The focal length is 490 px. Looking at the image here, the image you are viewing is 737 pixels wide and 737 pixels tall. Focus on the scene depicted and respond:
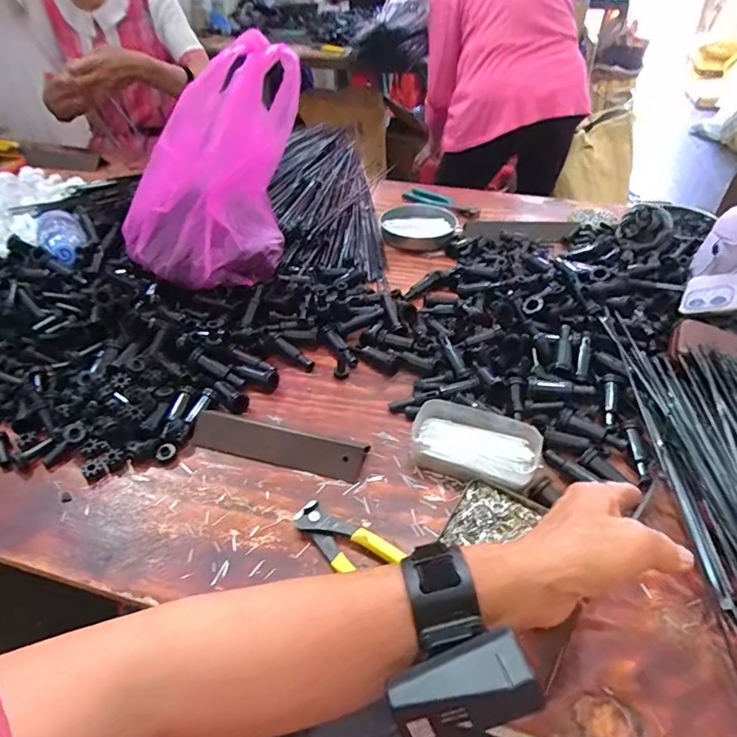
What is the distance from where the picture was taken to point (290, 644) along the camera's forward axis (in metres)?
0.247

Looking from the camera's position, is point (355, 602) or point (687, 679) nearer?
point (355, 602)

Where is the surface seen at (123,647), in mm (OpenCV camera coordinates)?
(-117, 134, 236)

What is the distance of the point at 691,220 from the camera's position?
834 millimetres

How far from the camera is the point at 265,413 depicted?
544 millimetres

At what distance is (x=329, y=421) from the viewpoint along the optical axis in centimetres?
54.0

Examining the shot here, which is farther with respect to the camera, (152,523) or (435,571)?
(152,523)

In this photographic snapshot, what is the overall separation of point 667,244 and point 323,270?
49.6 centimetres

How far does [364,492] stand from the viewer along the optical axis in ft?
1.526

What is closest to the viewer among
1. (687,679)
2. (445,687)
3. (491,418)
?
(445,687)

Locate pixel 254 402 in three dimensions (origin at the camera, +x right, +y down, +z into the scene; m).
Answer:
(-0.127, 0.038, 0.551)

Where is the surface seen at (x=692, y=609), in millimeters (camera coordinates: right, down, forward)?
(255, 189, 387)

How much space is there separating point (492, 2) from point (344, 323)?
1.123 m

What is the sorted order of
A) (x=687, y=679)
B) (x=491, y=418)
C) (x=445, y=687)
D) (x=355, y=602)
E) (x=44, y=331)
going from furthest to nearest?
1. (x=44, y=331)
2. (x=491, y=418)
3. (x=687, y=679)
4. (x=355, y=602)
5. (x=445, y=687)

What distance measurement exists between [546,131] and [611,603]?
1.301 meters

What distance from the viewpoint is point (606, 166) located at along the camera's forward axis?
1750 millimetres

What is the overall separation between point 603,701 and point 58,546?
1.462 ft

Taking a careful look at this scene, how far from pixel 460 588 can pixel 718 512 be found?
297mm

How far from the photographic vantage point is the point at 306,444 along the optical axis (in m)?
0.490

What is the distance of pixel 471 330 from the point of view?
0.621 meters

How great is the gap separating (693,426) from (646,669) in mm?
235

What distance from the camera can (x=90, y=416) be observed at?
1.640 feet

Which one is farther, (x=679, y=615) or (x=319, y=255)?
(x=319, y=255)
